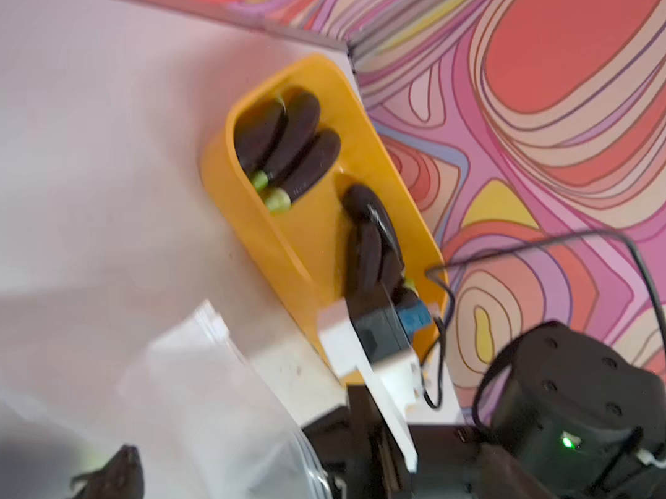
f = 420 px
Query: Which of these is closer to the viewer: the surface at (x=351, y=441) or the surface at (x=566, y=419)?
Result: Between the surface at (x=351, y=441) and the surface at (x=566, y=419), the lens is nearest to the surface at (x=566, y=419).
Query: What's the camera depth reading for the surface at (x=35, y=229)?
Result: In camera coordinates, the surface at (x=35, y=229) has a depth of 0.278 meters.
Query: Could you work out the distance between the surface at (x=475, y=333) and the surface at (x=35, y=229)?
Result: The surface at (x=35, y=229) lies at a distance from the surface at (x=475, y=333) of about 0.654 meters.
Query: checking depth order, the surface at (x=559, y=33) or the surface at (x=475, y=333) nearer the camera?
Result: In the comparison between the surface at (x=559, y=33) and the surface at (x=475, y=333), the closer to the camera is the surface at (x=559, y=33).
